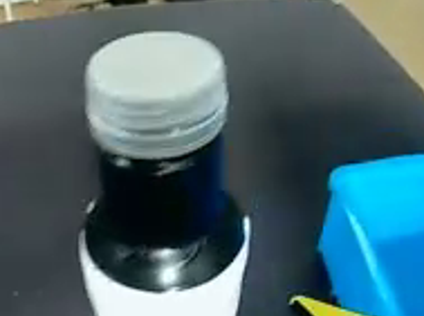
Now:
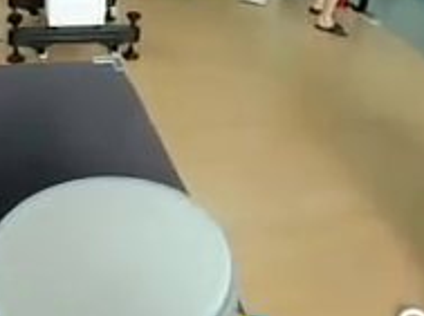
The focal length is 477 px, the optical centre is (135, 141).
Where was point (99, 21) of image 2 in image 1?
out of view
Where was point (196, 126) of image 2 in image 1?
hidden
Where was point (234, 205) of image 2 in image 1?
hidden
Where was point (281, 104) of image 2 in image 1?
out of view
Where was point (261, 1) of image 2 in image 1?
out of view
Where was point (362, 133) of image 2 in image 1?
out of view
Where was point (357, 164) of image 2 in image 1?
out of view
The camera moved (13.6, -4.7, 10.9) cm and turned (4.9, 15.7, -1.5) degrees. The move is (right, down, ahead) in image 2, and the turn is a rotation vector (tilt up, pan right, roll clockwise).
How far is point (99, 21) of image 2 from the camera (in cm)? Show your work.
In image 1: out of view, so can't triangulate
Estimated depth ≈ 237.1 cm
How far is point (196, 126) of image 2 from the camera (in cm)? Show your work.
In image 1: hidden, so can't triangulate
Estimated depth ≈ 198.4 cm
